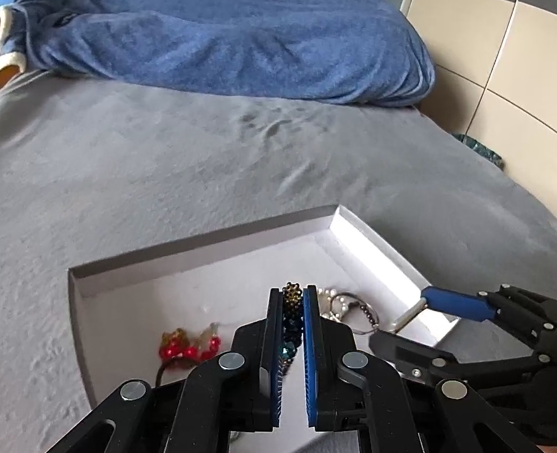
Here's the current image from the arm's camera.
- Less than 0.5 m between the lens and point (478,51)? Reply YES or NO.
- NO
- What's the distance from my viewpoint to point (231,115)?
- Close to 0.633 m.
- What's the z-distance of point (390,226) from the camera?
- 0.425 m, roughly.
- In terms of distance to the camera, which is greater: point (534,143) or point (468,217)?
- Point (534,143) is deeper.
